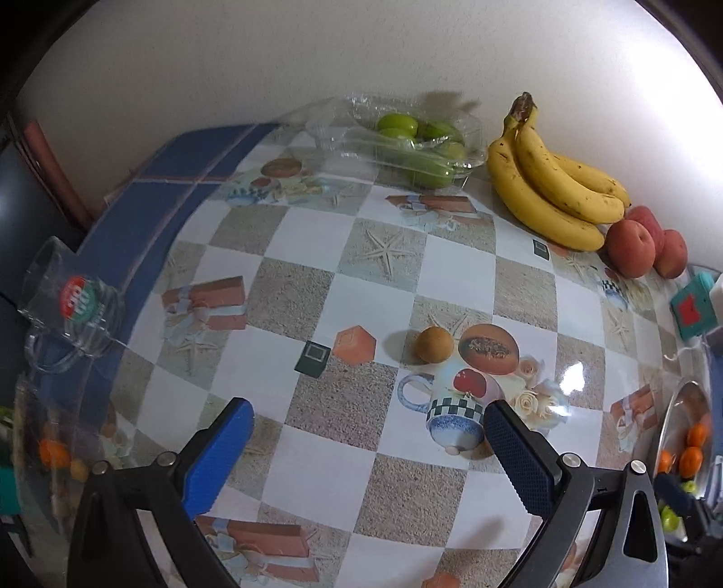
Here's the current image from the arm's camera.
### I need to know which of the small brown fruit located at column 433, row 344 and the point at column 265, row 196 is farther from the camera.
The point at column 265, row 196 is farther.

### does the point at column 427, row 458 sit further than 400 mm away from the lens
Nope

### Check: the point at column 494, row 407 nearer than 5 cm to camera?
Nope

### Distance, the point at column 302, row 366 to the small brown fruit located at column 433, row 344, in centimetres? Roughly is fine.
Approximately 9 cm.

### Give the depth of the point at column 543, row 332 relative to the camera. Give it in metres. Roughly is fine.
The point at column 543, row 332 sits about 0.20 m away.

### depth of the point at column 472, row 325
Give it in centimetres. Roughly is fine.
The depth is 21 cm.

